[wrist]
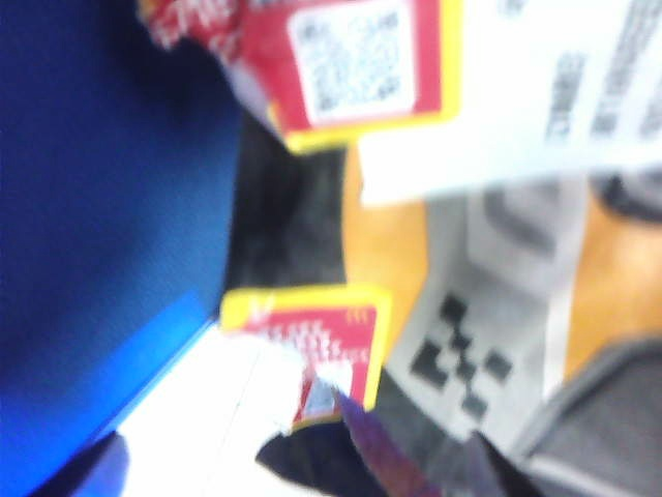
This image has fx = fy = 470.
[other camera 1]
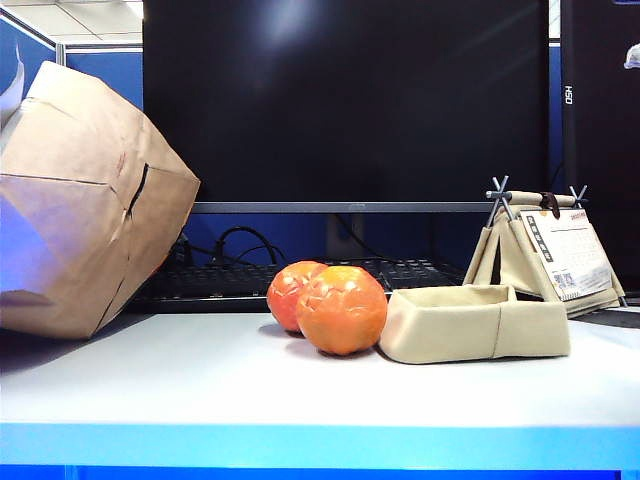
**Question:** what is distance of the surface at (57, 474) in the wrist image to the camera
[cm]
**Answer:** 8.0

